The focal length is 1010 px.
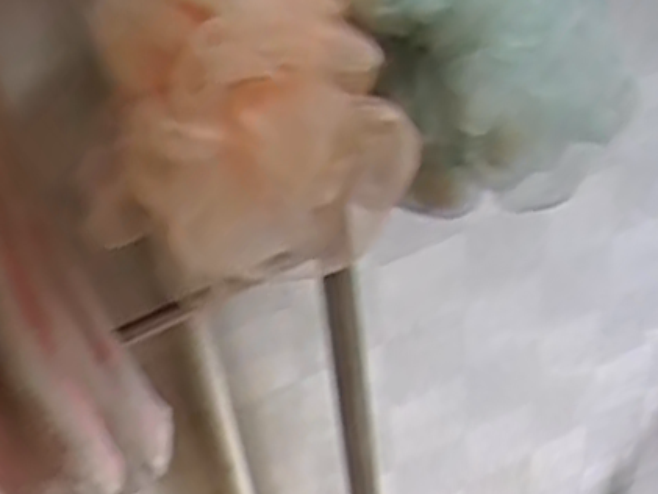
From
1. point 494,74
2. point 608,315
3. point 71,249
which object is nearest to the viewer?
point 494,74

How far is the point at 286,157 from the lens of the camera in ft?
1.443

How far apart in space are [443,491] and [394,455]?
0.116m

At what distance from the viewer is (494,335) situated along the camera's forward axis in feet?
2.839

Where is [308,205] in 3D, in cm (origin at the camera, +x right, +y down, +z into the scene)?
(-0.9, -1.8, 46.3)

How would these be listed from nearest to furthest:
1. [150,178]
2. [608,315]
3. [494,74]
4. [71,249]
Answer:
[150,178] → [494,74] → [71,249] → [608,315]

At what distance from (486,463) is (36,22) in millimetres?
640

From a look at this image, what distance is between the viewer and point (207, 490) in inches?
29.91

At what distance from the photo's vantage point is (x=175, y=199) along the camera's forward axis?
42.4 centimetres

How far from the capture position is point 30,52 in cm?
50.1

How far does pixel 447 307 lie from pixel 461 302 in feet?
0.051

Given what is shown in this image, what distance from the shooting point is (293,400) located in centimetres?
76.6

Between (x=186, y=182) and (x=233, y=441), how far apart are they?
34.9 cm

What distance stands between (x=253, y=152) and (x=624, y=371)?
0.693 meters

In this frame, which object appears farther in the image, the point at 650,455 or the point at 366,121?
the point at 650,455

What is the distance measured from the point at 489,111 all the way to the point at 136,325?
235 mm

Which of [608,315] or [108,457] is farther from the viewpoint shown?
[608,315]

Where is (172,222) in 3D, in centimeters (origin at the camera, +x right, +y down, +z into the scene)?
(-6.6, -1.0, 42.9)

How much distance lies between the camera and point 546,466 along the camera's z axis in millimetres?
1030

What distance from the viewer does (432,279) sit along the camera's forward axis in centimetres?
75.4

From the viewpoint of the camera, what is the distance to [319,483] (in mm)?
830

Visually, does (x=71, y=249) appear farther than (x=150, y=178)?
Yes

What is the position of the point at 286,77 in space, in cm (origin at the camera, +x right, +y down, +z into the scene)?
(-1.7, -7.0, 43.2)
